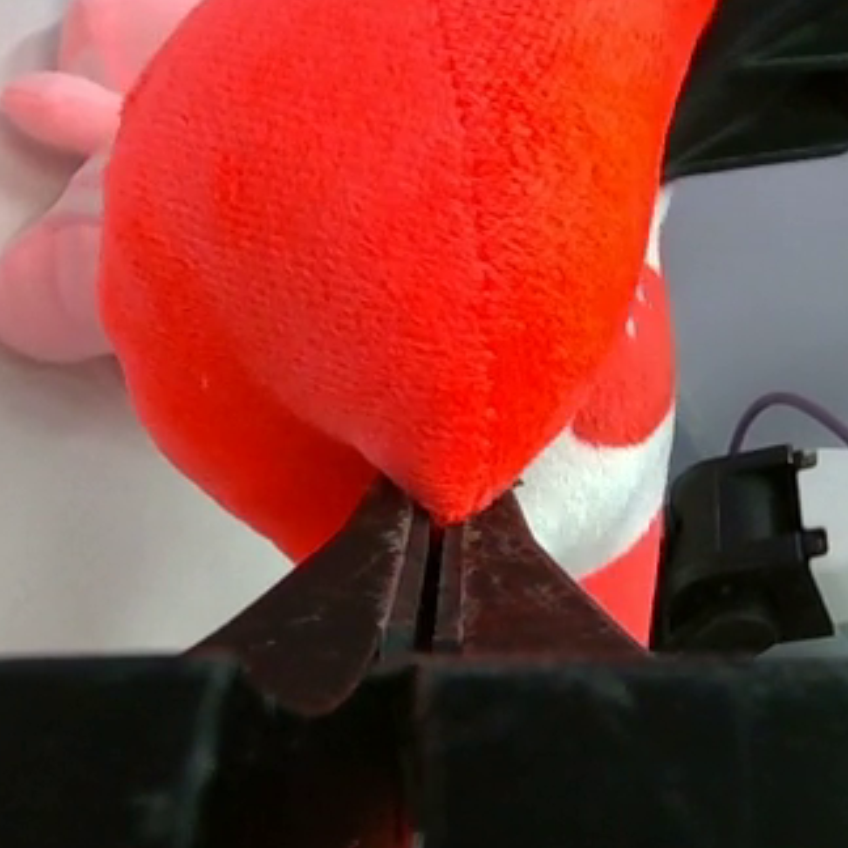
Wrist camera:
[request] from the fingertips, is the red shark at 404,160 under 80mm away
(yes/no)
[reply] Yes
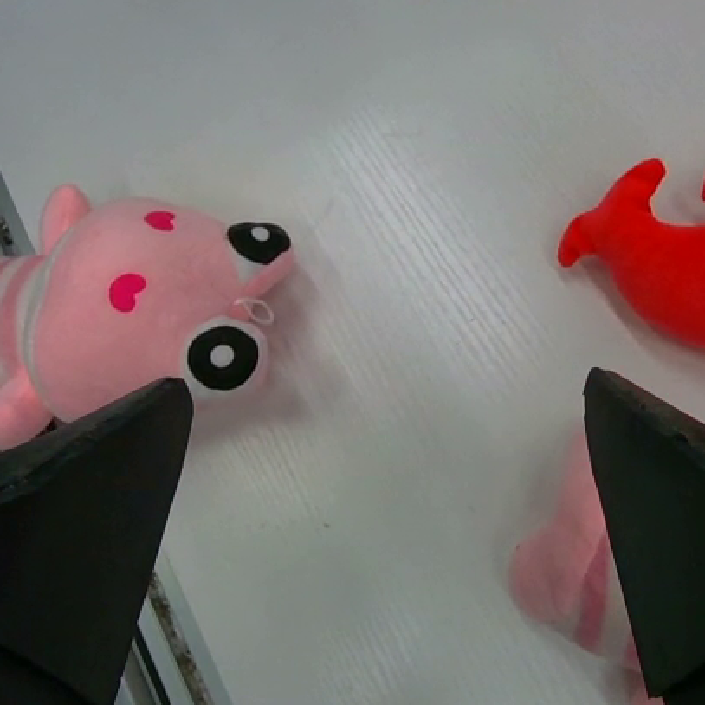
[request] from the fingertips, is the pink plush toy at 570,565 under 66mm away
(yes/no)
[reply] No
